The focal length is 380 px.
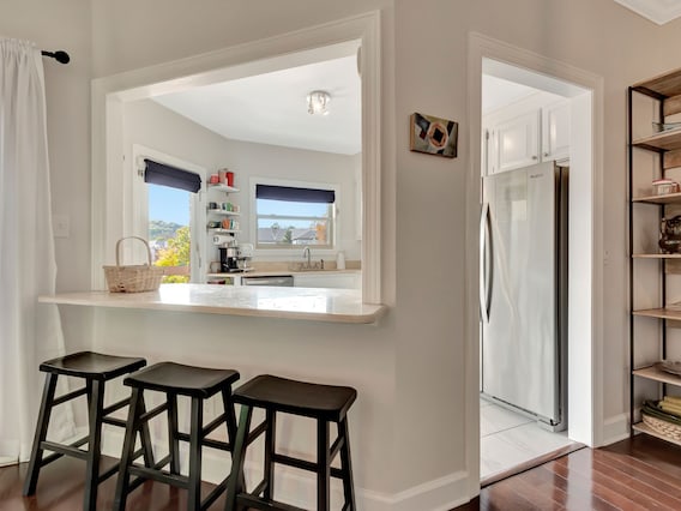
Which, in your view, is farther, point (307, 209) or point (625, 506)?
point (307, 209)

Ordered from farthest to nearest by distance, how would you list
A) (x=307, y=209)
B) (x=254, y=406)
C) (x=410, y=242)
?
(x=307, y=209), (x=410, y=242), (x=254, y=406)

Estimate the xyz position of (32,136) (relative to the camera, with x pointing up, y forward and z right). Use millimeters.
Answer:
(632, 1947, -1632)

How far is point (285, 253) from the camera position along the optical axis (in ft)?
17.2

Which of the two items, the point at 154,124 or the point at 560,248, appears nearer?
the point at 560,248

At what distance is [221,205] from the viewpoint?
14.6 ft

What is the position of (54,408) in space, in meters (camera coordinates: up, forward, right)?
(-0.84, 2.02, -1.57)

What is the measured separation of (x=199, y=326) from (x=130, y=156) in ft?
6.63

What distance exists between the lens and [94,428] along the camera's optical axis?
1.60 metres

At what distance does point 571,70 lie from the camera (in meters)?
2.12

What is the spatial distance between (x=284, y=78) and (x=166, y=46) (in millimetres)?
1138

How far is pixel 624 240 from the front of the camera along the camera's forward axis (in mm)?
2374

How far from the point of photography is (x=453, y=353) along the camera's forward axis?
1.78m

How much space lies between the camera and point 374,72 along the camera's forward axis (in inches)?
63.1

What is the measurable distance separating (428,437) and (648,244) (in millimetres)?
1937

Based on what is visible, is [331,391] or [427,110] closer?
[331,391]

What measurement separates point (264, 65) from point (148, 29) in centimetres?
79

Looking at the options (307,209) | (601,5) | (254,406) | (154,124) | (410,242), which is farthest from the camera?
(307,209)

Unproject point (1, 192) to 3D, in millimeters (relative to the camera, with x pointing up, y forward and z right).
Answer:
(319, 1856, -1718)

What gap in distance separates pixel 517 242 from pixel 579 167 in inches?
24.3

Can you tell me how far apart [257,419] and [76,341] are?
119 centimetres

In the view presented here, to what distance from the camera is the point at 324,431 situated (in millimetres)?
1280

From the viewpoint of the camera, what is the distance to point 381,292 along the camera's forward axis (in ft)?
5.33
